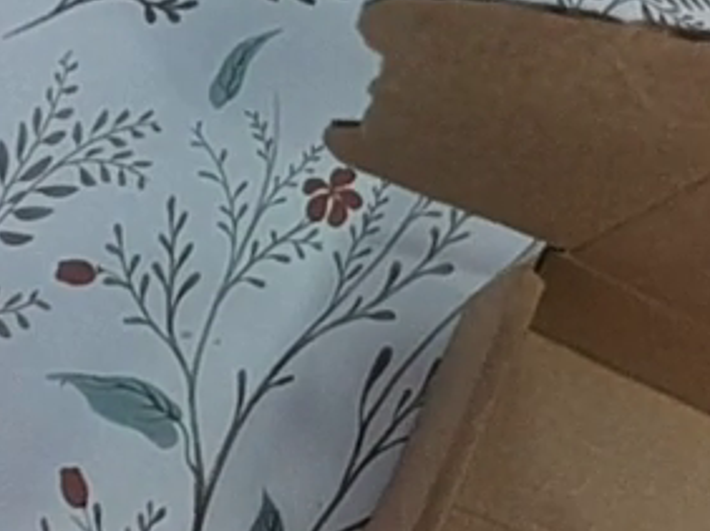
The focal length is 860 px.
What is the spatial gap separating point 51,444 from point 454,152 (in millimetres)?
125

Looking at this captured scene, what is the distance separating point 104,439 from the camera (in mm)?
187

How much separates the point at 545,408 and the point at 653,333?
4.1cm

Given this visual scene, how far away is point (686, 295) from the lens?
137 mm

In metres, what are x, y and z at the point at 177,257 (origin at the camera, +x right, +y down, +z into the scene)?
(-0.041, -0.001, 0.195)

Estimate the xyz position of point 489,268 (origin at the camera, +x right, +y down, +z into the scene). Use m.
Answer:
(0.032, 0.001, 0.202)

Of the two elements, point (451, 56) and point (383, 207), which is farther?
point (383, 207)

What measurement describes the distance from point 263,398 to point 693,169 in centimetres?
12.2

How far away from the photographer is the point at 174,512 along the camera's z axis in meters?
0.187

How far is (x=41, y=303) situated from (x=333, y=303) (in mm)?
68

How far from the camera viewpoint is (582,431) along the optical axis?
198 mm

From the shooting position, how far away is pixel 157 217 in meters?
0.196

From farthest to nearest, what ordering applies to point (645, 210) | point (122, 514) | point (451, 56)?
1. point (122, 514)
2. point (645, 210)
3. point (451, 56)

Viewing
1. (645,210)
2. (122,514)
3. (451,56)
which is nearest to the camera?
(451,56)

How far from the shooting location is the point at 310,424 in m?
0.193

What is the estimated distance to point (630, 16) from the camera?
0.709 feet

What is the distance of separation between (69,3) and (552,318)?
0.458ft

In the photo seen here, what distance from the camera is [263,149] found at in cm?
20.0

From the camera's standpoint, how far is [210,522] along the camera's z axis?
0.187 meters

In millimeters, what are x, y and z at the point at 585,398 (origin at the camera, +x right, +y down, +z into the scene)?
(55, 33, 199)

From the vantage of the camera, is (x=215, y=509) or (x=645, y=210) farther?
(x=215, y=509)

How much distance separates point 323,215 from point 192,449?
62 millimetres

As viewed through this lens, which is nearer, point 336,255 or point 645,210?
point 645,210
